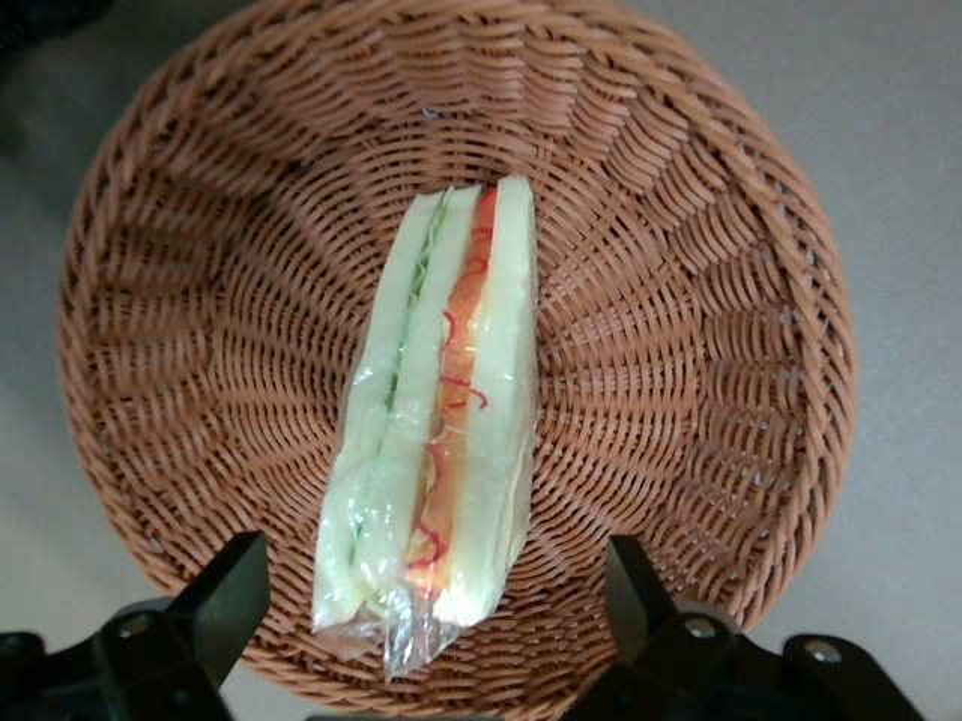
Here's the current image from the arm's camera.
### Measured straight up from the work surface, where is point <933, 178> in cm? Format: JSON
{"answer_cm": 0.0}

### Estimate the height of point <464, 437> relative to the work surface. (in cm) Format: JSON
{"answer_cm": 10.6}

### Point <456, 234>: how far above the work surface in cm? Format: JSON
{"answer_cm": 5.1}

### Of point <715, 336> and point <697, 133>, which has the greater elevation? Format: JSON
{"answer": "point <697, 133>"}

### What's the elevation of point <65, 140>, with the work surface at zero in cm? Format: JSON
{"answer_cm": 0.0}

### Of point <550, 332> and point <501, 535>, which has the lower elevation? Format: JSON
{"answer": "point <550, 332>"}

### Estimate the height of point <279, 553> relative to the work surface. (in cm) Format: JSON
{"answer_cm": 2.3}

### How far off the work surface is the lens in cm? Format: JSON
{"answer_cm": 25.4}

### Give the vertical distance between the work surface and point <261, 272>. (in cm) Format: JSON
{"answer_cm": 1.5}

